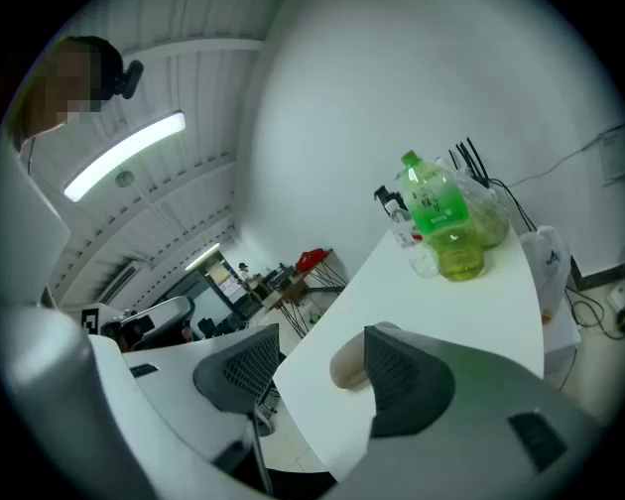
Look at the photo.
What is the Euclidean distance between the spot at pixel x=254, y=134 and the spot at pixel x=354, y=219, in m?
1.57 m
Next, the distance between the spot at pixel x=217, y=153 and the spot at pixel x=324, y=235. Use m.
2.07 m
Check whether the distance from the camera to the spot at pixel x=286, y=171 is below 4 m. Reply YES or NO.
YES
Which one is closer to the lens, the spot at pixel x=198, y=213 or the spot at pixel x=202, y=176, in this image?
the spot at pixel x=202, y=176
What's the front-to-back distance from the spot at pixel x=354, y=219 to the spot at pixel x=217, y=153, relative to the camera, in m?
0.52 m
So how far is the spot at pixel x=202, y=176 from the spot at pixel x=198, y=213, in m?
1.33 m
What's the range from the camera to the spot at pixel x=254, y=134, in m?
1.50 m
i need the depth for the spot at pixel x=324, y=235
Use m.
1.77 m
